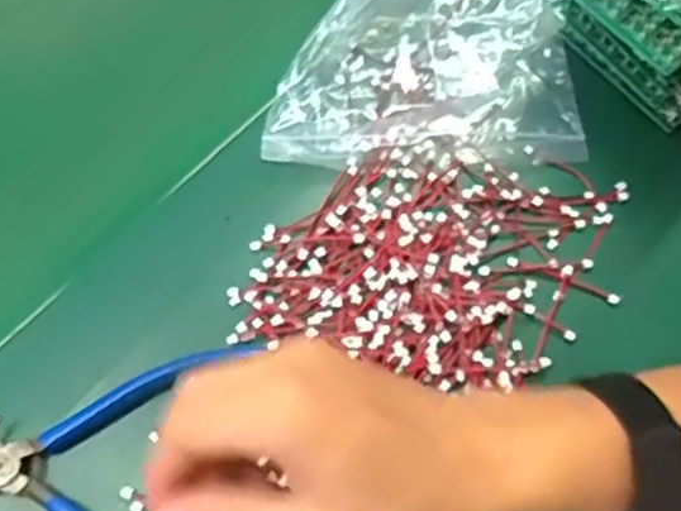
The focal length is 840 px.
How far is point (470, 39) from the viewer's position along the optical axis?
1.556 ft

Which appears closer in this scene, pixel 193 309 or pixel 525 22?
pixel 525 22

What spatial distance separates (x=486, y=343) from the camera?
1.346ft

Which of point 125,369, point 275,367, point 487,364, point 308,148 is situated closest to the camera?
point 275,367

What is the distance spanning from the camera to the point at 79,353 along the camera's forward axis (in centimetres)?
100.9

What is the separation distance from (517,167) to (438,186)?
47 mm

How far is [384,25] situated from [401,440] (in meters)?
0.274

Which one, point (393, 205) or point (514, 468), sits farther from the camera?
point (393, 205)

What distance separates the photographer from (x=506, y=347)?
0.408 m

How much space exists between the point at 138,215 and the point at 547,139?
27.98 inches

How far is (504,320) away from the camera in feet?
1.350

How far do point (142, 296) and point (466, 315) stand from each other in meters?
0.713

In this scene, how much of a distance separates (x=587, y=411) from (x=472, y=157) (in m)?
0.175

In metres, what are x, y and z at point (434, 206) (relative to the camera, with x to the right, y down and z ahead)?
(0.050, -0.026, 0.440)

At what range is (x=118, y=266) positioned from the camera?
109.6 centimetres

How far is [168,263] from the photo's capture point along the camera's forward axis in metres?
1.072

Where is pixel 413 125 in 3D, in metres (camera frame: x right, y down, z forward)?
(0.040, -0.071, 0.455)

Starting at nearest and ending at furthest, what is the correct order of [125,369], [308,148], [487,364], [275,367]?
1. [275,367]
2. [487,364]
3. [308,148]
4. [125,369]

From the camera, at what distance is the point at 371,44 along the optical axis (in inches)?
18.88

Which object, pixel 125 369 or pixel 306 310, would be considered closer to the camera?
pixel 306 310

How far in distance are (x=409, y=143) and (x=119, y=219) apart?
26.90 inches

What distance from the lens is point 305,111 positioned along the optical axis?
45.3 cm

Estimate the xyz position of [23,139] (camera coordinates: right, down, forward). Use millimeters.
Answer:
(-364, -135, 981)
